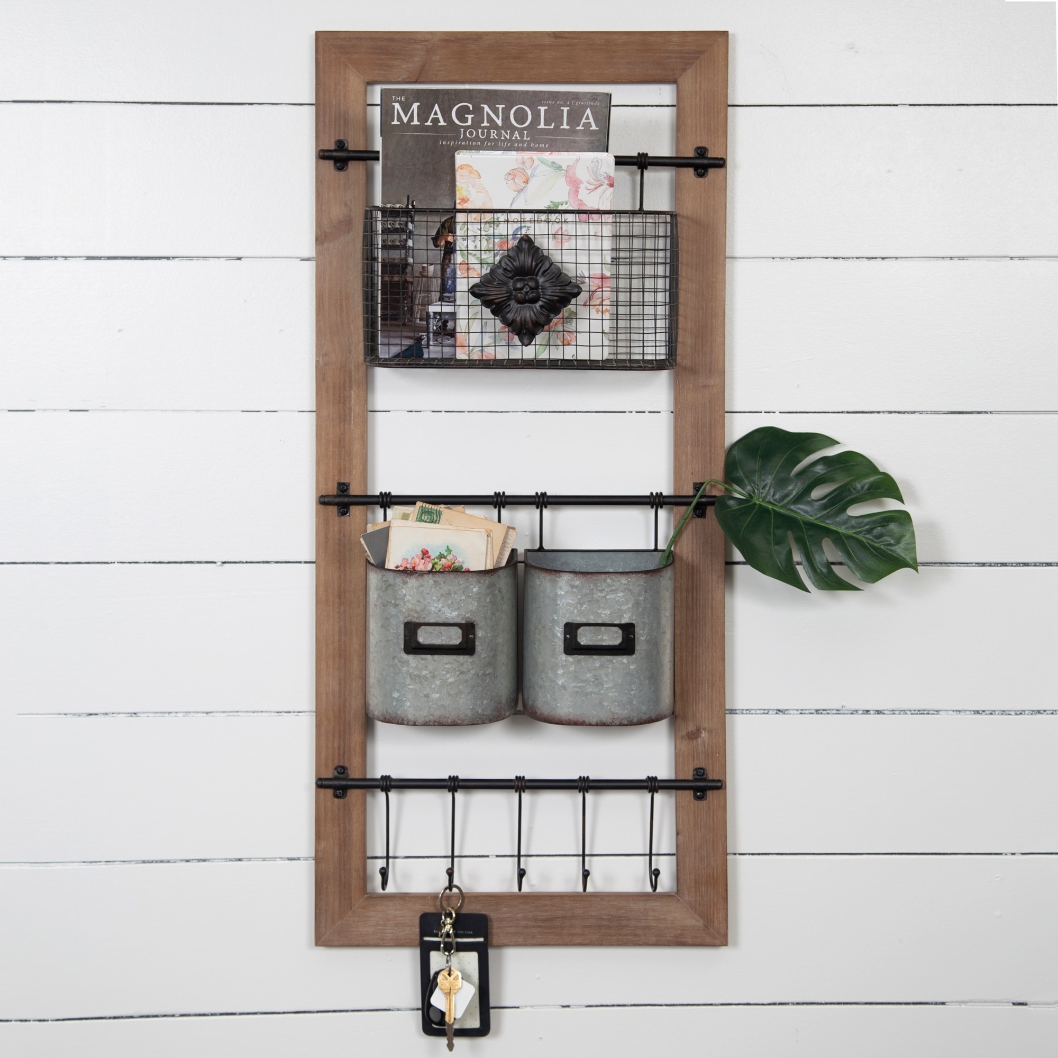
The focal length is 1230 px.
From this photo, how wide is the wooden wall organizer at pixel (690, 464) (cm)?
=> 38.1
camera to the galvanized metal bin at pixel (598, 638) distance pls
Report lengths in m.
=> 1.093
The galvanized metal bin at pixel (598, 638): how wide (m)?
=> 0.133
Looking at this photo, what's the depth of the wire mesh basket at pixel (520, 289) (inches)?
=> 42.7
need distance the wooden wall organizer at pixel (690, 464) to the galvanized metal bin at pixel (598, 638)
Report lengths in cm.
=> 19.8
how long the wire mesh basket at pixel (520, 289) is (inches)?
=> 11.1
